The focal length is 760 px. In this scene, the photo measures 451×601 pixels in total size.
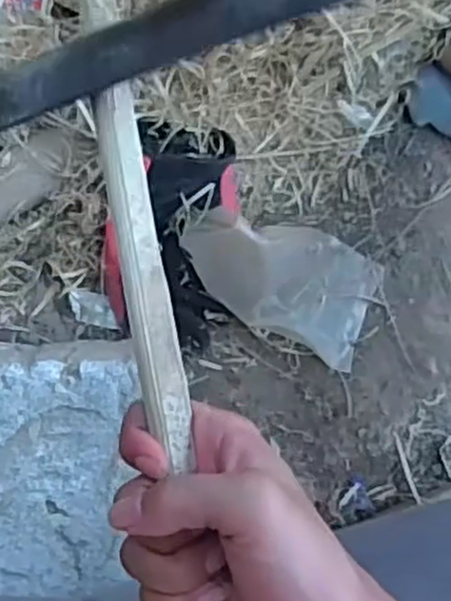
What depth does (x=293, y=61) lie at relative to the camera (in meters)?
0.572

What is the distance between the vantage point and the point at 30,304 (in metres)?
0.561

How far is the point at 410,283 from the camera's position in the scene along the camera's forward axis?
650 mm

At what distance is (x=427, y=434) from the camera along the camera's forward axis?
657 mm

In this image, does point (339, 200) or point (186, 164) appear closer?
point (186, 164)

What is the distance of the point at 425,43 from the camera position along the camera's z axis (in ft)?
1.997

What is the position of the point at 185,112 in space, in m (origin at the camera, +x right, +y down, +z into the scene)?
(-0.031, -0.135, 0.553)

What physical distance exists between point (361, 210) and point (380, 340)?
0.107 metres

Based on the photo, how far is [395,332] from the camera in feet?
2.121

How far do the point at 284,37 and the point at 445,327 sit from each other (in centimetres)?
27.3

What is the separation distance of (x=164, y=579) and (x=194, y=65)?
37.1 centimetres

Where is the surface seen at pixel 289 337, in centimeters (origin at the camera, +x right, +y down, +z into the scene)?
(4.8, 2.9, 60.9)

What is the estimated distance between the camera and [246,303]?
574 millimetres

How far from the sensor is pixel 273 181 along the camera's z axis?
60.8cm

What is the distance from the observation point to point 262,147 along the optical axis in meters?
0.589

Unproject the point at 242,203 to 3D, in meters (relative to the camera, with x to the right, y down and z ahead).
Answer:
(0.011, -0.075, 0.602)

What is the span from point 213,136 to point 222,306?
0.125 metres

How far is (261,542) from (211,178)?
1.088 ft

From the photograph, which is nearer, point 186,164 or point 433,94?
point 186,164

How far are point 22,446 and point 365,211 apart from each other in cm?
33.8
